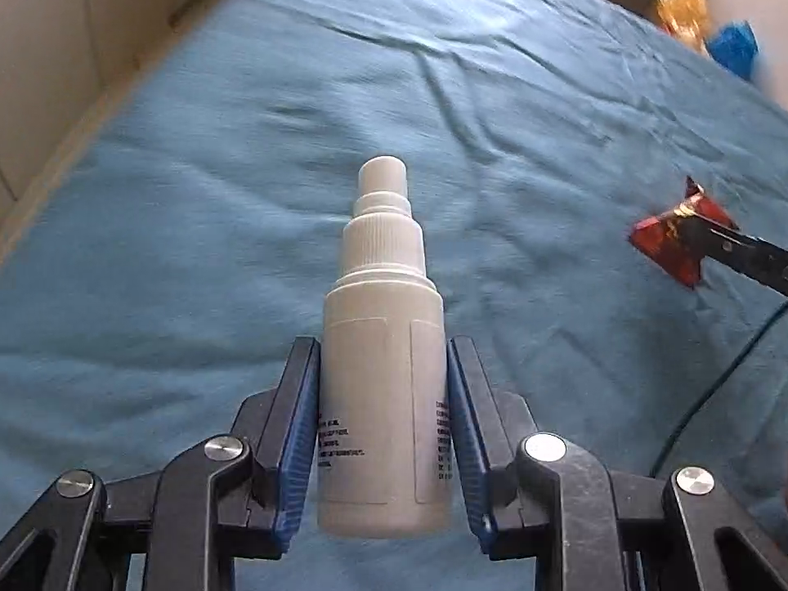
Measured point to point, the blue-clothed bench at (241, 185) and the blue cloth at (470, 104) are 6.6 in apart.
The upright white bottle has a width of 1.1 in.
The camera is separated from the upright white bottle by 4.0 in.
In camera coordinates, the blue cloth has a depth of 13.0 in.
